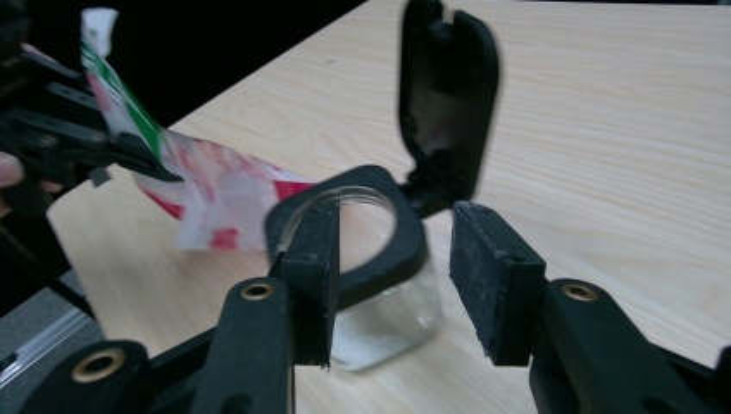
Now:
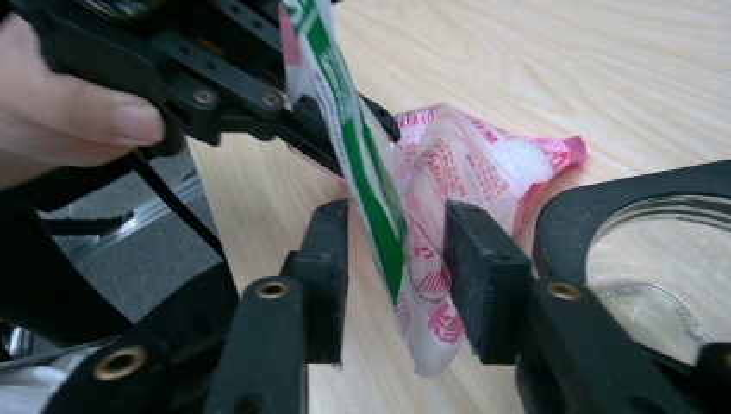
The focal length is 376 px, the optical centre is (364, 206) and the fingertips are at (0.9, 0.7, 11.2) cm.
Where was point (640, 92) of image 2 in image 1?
[391, 140]
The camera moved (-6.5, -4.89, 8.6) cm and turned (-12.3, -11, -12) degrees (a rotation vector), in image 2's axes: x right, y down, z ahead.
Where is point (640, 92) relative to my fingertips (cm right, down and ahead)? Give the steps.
Match in image 1: (391, 140)
Lens distortion: small
Without the rotation = (391, 140) rotated by (12.3, 11, 12) degrees = (493, 64)
Disparity in x = 493 - 640 = -147 px
Pixels from centre = 493 - 364 = 129 px
Depth = (focal length * move right - pixels from centre * move ahead) / disparity = (376 * (-6.5) - 129 * 8.6) / (-147) = (-2444 - 1109.4) / (-147) = -3553.4 / (-147) = 24.2 cm
Right of the camera ~ 18.0 cm
Down from the camera ~ -7.4 cm
From the fingertips = (right, down, depth) - fingertips = (18.0, -7.4, 24.2) - (0.9, 0.7, 11.2) = (17.1, -8.1, 13.0) cm
If I closed now, would that point be between the fingertips? no
